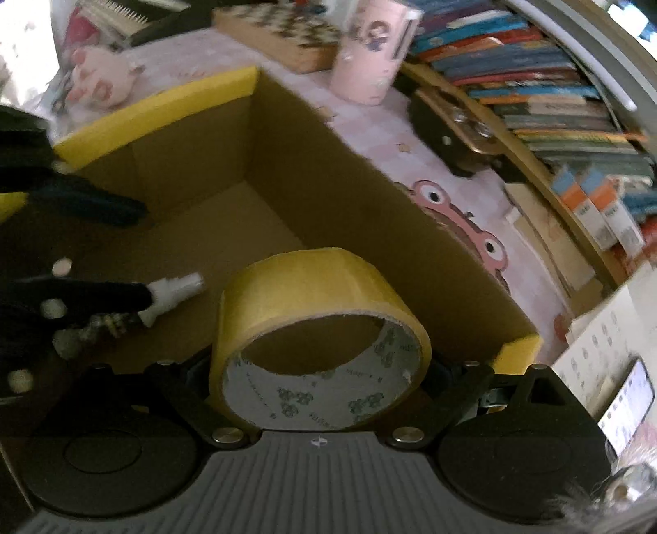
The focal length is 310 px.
(1) Estimate how far from the lens the point at column 430, row 146 is. Use m. No need to be exact.
Solution: 0.37 meters
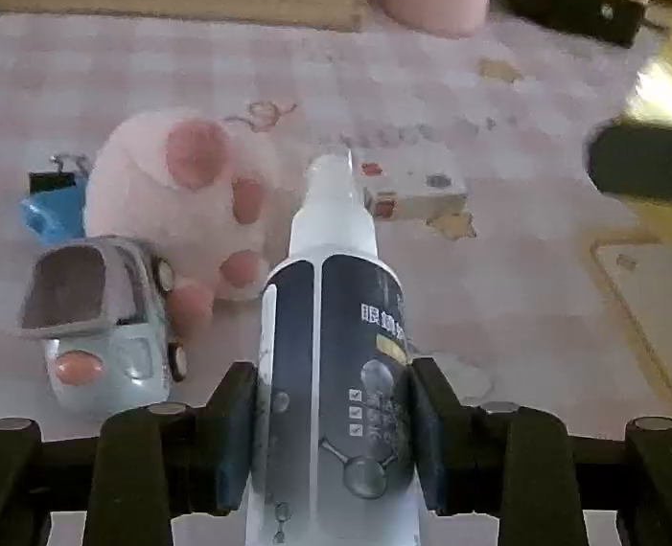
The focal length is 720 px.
(2) Estimate how far from the lens the point at column 50, row 317 is. Use m. No need to be exact.
Solution: 0.21 meters
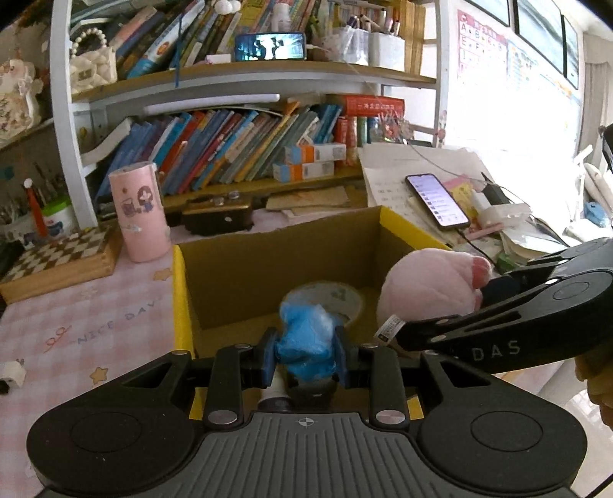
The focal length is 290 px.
(3) Estimate how far from the lens the point at column 515, row 282 is. Use m. No need to be exact.
Solution: 0.16 meters
